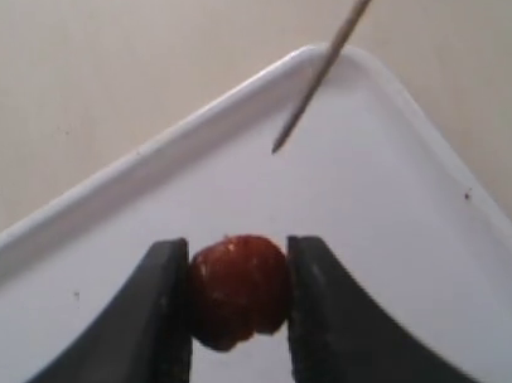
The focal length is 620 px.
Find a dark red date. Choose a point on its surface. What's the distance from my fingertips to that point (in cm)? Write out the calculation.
Where the fingertips would meet: at (237, 284), depth ≈ 12.0 cm
Dark red date: at (240, 292), depth ≈ 10.9 cm
Ahead = object depth - fingertip depth = 10.9 - 12.0 = -1.1 cm
Right of the fingertips ≈ 0.0 cm
Down from the fingertips ≈ -0.1 cm
Total distance = sqrt(ahead^2 + right^2 + down^2) = sqrt((-1.1)^2 + 0.0^2 + (-0.1)^2) = 1.1 cm
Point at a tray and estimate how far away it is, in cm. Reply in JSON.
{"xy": [366, 178], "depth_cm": 26.9}
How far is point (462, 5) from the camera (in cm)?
28.5
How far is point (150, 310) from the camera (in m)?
0.09
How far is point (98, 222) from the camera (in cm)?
28.1
